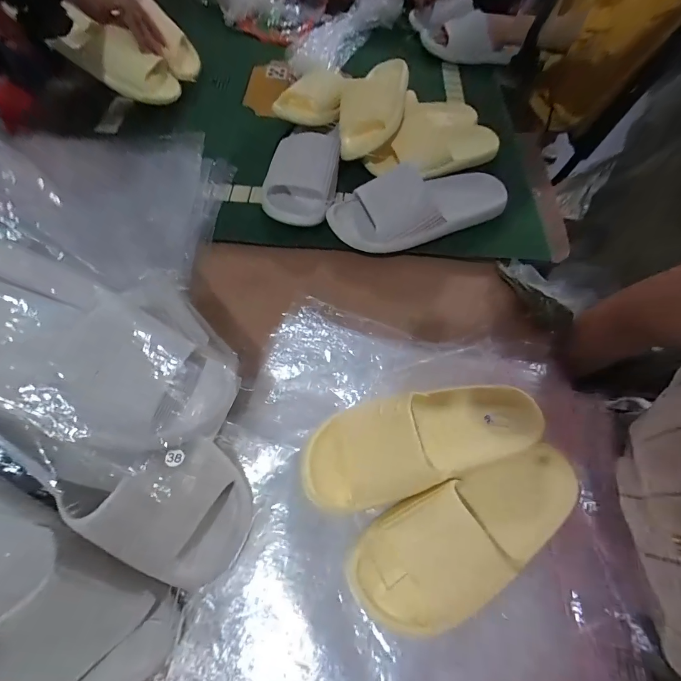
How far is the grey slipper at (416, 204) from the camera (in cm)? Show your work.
Edge pixels: (333, 232), (493, 176)
True size across the line of sight: about 26.4 cm
Size in pixels = sqrt((493 - 333)^2 + (232 - 176)^2) = 170 px
Focal length: about 350 px
Depth = focal length * true size / size in pixels = 350 * 26.4 / 170 = 54.4 cm
